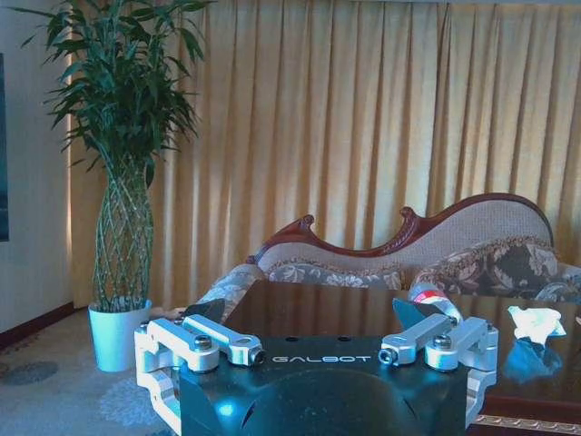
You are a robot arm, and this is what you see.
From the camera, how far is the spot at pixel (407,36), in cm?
approximately 244.8 centimeters
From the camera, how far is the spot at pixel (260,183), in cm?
approximately 260.0 centimeters
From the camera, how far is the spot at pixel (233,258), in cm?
approximately 266.5 centimeters
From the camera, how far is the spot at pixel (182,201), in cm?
approximately 263.5 centimeters
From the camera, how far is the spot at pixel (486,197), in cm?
approximately 196.5 centimeters
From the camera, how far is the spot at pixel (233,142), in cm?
approximately 258.5 centimeters
